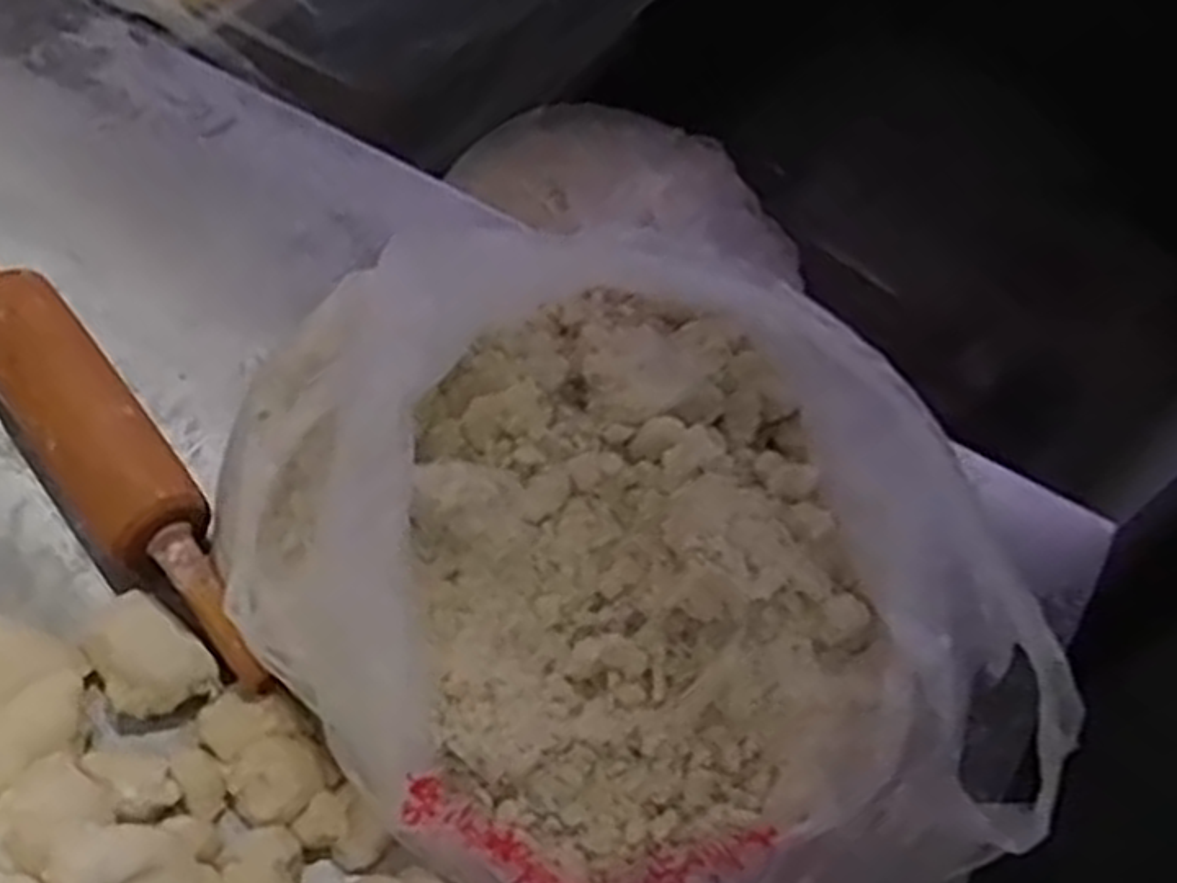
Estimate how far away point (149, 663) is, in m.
0.522
